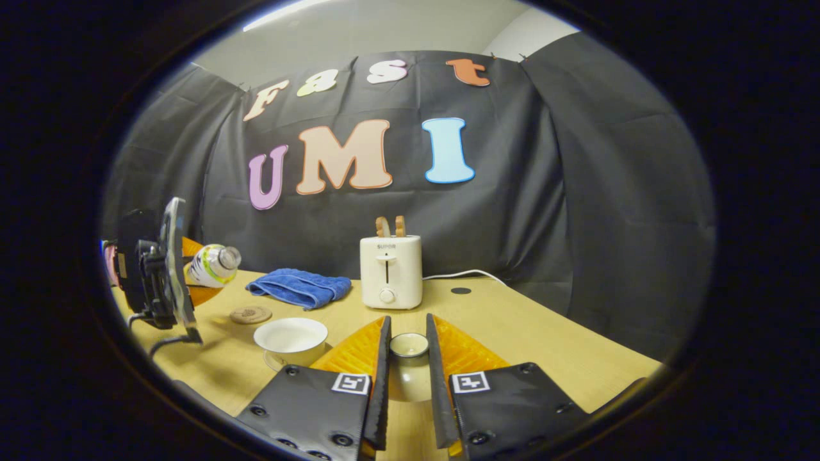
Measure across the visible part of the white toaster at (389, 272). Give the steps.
True size ≈ 13.5 cm
Edges: (360, 272), (421, 272)
Size in pixels = 421 - 360 = 61 px
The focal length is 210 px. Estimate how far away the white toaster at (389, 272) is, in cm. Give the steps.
Distance from the camera = focal length · true size / size in pixels = 210 · 13.5 / 61 = 46.5 cm
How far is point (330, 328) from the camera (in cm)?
32.5
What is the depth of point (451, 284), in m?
0.649
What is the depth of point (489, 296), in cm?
49.8
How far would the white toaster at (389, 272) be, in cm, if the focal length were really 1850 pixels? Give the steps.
Distance from the camera = focal length · true size / size in pixels = 1850 · 13.5 / 61 = 409.4 cm
